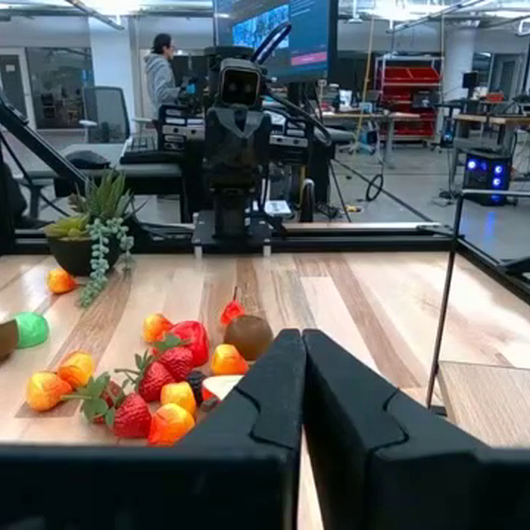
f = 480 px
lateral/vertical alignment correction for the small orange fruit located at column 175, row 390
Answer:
7.4 centimetres left, then 16.3 centimetres down
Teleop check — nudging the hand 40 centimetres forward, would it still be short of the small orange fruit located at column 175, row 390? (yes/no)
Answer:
No
